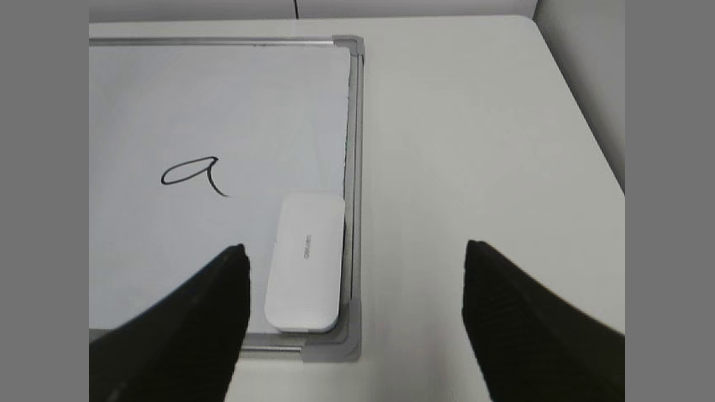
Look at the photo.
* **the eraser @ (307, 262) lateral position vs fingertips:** Left: 3.8cm
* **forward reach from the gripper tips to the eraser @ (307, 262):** 19.4cm
